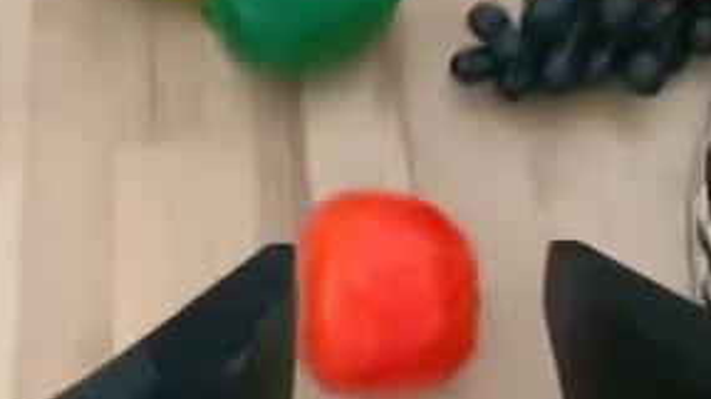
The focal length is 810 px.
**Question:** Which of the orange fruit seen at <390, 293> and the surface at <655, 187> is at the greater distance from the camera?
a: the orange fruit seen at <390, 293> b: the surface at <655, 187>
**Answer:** b

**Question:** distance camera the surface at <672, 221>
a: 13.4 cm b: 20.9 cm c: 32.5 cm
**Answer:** c

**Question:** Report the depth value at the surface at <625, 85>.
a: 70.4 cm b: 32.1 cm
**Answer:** b

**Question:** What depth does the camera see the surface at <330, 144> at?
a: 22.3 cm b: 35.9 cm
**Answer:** b

